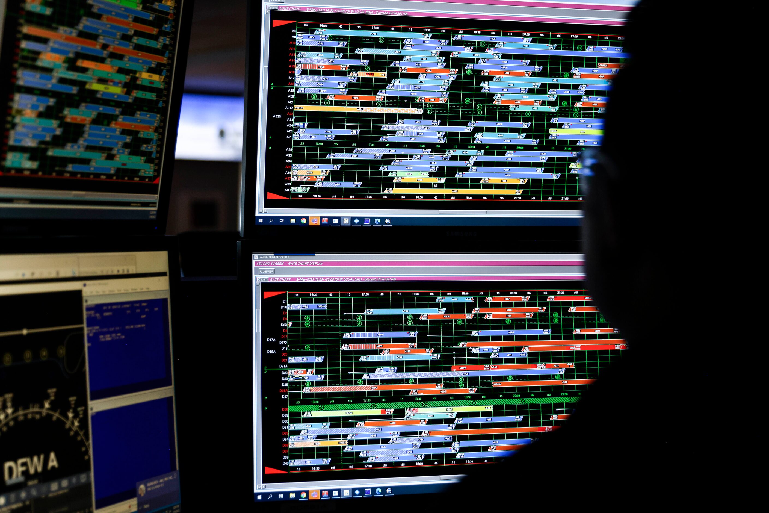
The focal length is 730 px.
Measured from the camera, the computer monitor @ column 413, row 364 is 0.863 meters away.
